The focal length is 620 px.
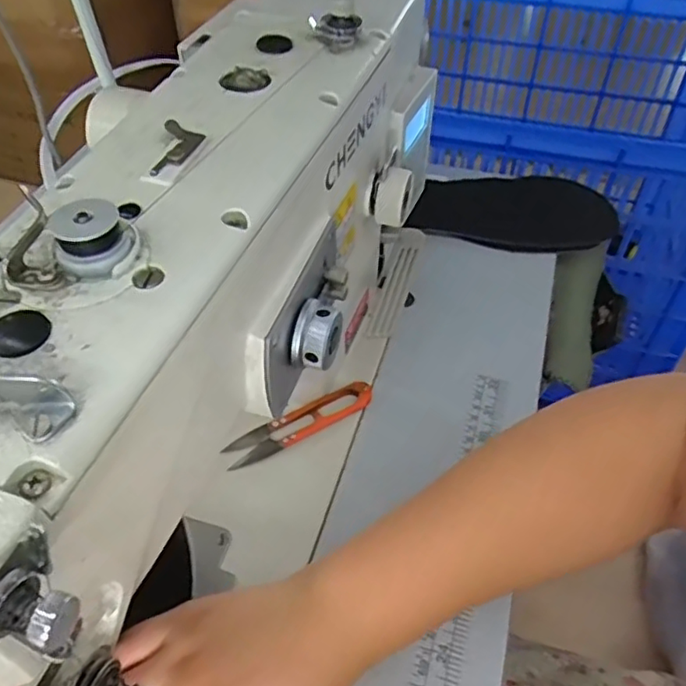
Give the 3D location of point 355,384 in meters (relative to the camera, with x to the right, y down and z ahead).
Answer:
(0.010, 0.032, 0.477)

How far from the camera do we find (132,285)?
9.15 inches

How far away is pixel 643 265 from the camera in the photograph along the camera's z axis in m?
0.721

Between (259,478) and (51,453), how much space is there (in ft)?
0.840

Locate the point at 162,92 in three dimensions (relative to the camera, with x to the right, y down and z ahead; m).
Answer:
(-0.097, -0.134, 0.333)

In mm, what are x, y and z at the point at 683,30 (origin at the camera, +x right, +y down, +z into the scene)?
(463, -425, 845)

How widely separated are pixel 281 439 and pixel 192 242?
22.7cm

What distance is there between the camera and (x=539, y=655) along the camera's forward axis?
527mm

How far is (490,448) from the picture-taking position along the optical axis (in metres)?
0.324

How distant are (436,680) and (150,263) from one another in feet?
0.908

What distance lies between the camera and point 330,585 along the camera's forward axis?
0.305 meters

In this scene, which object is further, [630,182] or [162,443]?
[630,182]

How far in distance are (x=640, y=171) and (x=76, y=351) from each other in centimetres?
61.8

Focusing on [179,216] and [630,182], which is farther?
[630,182]

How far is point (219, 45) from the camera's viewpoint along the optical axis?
0.359 metres

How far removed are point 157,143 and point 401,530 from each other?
0.222m

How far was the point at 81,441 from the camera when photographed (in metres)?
0.191

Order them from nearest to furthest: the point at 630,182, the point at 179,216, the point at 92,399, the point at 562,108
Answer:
the point at 92,399 → the point at 179,216 → the point at 630,182 → the point at 562,108

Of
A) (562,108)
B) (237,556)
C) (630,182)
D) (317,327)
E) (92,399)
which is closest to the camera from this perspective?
(92,399)

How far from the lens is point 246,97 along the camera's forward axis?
12.69 inches

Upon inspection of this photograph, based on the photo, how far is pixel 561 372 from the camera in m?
0.516

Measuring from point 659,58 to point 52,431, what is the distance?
3.393ft

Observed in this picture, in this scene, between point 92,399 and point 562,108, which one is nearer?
point 92,399
